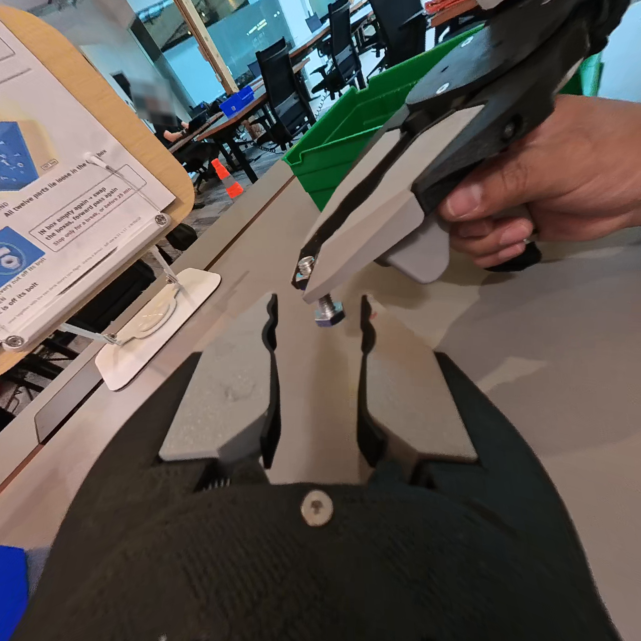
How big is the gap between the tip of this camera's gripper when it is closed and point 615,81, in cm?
45.1

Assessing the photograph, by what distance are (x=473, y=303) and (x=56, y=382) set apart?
2.186ft

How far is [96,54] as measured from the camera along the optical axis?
4708mm

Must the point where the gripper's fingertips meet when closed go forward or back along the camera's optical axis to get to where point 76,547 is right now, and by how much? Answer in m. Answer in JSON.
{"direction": "back", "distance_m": 0.105}

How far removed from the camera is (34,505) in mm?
299

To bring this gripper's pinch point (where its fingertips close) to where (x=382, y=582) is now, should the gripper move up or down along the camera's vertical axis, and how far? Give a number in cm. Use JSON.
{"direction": "down", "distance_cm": 5.5}

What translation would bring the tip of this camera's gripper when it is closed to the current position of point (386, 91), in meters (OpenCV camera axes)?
(0.099, -0.330, 0.252)

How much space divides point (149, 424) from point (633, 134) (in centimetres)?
21.5

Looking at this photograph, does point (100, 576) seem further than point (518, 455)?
No

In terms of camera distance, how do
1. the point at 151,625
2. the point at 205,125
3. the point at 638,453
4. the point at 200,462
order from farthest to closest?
the point at 205,125
the point at 638,453
the point at 200,462
the point at 151,625

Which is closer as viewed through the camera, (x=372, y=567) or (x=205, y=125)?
(x=372, y=567)

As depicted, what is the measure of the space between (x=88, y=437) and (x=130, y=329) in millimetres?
199

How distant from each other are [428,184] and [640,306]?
0.171m

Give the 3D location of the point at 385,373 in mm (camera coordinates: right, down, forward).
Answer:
(21, 17, 85)

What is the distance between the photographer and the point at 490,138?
0.094m

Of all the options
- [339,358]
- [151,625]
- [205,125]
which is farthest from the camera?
[205,125]

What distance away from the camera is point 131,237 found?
12.50 inches

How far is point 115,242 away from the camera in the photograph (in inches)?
12.38

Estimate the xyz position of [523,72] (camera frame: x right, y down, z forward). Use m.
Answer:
(0.072, -0.088, 0.096)

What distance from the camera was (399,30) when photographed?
1598mm

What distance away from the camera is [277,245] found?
43.1 centimetres

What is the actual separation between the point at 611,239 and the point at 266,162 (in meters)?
4.540

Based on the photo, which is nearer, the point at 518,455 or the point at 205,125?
the point at 518,455

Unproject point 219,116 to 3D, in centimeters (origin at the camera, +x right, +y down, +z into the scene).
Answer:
(-133.4, -268.7, 354.0)

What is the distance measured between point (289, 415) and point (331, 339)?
3.09 inches

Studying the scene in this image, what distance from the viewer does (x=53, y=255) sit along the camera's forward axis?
0.948ft

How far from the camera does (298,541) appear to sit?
0.150 ft
